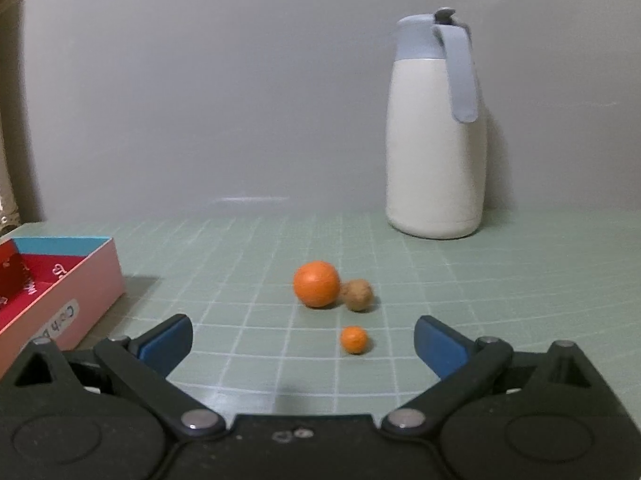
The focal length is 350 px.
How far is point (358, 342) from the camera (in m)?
0.23
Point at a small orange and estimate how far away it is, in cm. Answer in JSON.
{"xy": [353, 337], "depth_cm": 23.1}
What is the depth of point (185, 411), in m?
0.06
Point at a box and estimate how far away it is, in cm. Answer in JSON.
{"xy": [29, 288], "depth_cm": 31.6}
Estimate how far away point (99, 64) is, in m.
0.51
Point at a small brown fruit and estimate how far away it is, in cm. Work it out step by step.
Position in the image: (356, 293)
Edge pixels: (352, 280), (362, 310)
Apparent size = sqrt((362 - 352)^2 + (310 - 280)^2) = 32 px
True size ≈ 2.6 cm
Depth = focal length * true size / apparent size = 350 * 2.6 / 32 = 28.4 cm
